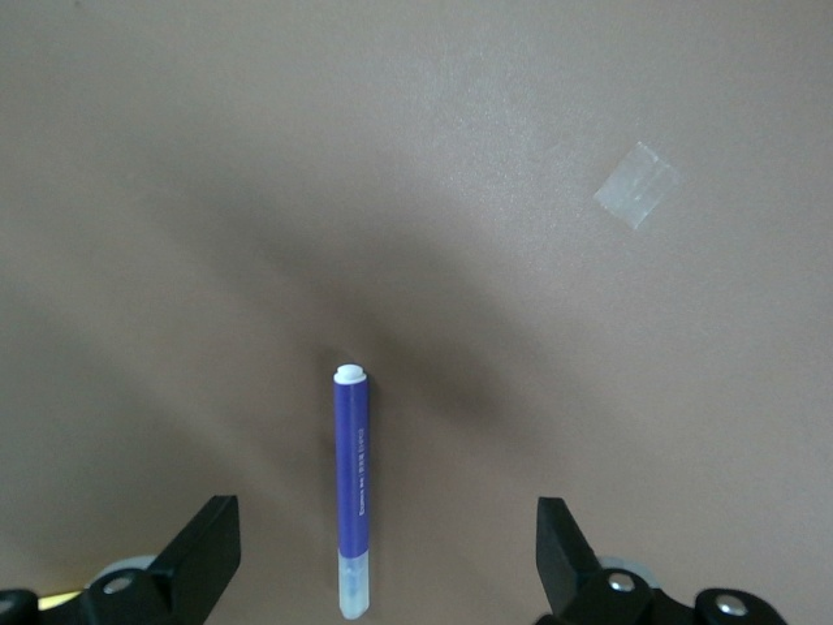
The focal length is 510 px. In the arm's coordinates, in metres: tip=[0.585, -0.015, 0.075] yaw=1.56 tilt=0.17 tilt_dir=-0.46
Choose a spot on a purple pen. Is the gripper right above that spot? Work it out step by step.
Purple pen: pixel (352, 380)
Where the gripper would land: (410, 408)
Error right in the image: about -0.026 m
Error up in the image: about 0.016 m
Image right, in the arm's axes = (cos(yaw), sin(yaw)) = (cos(1.56), sin(1.56)) = (0.011, 1.000)
Image up, in the arm's axes = (-sin(yaw), cos(yaw)) = (-1.000, 0.011)
Move = error right * image right + error up * image up = -0.026 * (0.011, 1.000) + 0.016 * (-1.000, 0.011) = (-0.016, -0.026) m
New position = tip + move = (0.585, -0.015) + (-0.016, -0.026) = (0.569, -0.041) m
Length of the move = sqrt((-0.016)^2 + (-0.026)^2) = 0.031 m
Lined up (within 0.02 m)? 0.031 >= 0.02, so no
